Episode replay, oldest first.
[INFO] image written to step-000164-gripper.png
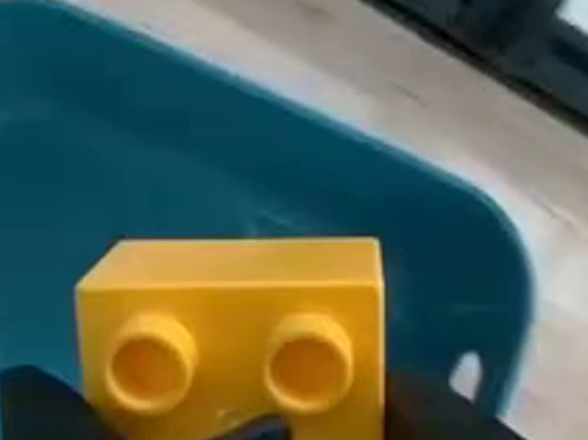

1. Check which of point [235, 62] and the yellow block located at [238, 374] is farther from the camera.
Point [235, 62]
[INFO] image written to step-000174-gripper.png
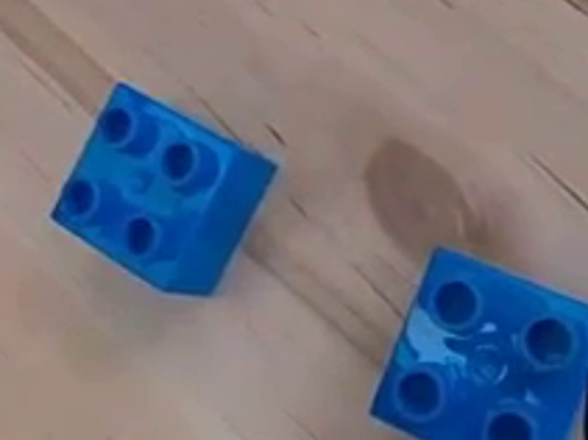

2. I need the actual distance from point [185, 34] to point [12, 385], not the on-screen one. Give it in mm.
90 millimeters
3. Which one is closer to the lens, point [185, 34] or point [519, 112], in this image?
Point [519, 112]
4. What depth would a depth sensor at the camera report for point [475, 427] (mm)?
147 millimeters
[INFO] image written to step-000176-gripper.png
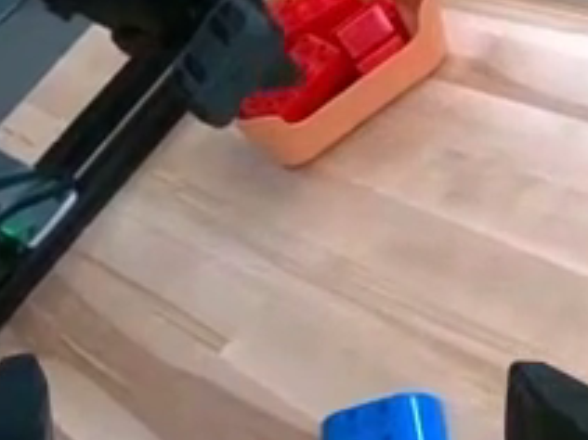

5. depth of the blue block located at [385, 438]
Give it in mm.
422 millimeters
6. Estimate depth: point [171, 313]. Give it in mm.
559 millimeters
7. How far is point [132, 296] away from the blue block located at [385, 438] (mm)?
225 millimeters
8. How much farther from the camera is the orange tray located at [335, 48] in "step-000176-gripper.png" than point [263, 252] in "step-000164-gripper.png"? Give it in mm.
453 millimeters
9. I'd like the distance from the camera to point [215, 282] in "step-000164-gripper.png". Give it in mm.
99 millimeters
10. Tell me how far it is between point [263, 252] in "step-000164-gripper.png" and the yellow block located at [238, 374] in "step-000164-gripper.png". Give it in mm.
16 millimeters
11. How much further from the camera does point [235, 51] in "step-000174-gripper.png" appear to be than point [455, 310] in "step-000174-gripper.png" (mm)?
47 millimeters
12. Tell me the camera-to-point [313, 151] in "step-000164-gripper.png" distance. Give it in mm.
226 millimeters
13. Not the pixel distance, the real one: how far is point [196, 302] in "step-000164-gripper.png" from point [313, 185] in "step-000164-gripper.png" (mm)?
150 millimeters
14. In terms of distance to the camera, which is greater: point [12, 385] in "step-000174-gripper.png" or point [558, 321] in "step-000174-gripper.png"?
Point [12, 385] in "step-000174-gripper.png"
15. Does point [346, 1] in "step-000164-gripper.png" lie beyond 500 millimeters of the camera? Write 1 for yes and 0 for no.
0
